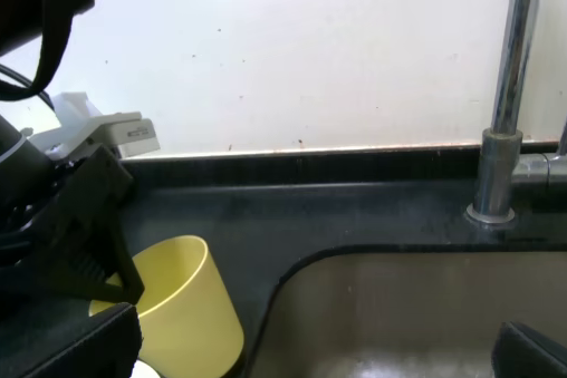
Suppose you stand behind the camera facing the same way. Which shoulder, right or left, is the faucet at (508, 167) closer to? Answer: right
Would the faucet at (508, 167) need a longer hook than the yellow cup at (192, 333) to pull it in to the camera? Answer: yes
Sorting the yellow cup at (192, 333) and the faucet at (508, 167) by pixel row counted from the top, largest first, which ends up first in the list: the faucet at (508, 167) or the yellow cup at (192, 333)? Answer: the yellow cup
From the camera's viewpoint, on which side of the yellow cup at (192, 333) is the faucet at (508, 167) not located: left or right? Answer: left
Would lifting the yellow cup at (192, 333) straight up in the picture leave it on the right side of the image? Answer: no
